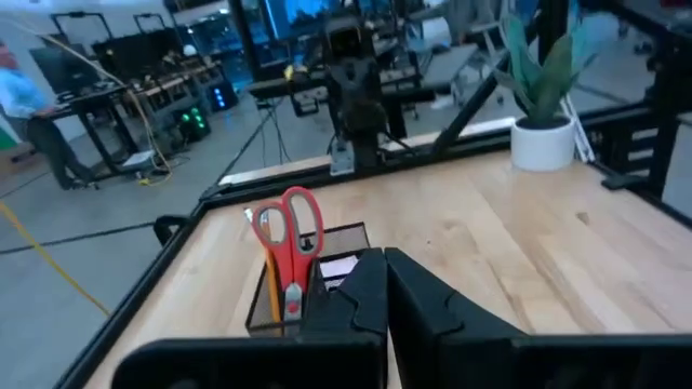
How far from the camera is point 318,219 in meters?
0.337

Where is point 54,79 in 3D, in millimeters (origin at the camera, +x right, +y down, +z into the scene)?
(-2862, -1161, 3371)

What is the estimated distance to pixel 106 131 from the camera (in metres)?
3.954

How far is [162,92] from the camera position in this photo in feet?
13.689

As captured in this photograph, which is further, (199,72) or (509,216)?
(199,72)

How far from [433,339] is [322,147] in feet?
10.876

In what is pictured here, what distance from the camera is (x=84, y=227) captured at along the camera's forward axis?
2971 mm

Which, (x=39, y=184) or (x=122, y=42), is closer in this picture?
(x=122, y=42)

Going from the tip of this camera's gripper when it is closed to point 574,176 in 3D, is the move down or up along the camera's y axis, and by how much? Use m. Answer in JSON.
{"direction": "up", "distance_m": 0.053}

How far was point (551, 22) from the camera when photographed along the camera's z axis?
56.2cm

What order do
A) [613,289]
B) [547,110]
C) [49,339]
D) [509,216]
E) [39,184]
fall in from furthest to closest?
[39,184]
[49,339]
[547,110]
[509,216]
[613,289]

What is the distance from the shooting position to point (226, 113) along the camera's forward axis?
5.277 m

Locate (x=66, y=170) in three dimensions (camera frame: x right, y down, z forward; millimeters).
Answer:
(-3138, -317, 3851)

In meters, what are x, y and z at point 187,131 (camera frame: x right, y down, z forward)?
(-2.053, -0.859, 4.440)

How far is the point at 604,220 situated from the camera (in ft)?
1.436

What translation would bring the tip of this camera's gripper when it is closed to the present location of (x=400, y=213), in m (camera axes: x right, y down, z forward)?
(0.072, 0.004, 0.451)

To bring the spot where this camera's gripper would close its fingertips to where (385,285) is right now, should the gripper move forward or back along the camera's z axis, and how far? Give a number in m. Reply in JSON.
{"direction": "back", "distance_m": 0.030}

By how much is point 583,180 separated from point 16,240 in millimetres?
4200

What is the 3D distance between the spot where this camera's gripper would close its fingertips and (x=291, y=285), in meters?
0.240

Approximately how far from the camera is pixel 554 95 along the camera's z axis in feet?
1.739

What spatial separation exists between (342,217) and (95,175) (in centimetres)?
437.2

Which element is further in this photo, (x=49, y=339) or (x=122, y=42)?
(x=122, y=42)

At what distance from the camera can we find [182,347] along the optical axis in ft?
0.116

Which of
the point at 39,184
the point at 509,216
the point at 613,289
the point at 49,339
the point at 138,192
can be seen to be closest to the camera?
the point at 613,289

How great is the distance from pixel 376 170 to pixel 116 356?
19.72 inches

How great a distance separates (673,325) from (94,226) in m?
3.602

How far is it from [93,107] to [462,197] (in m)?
4.183
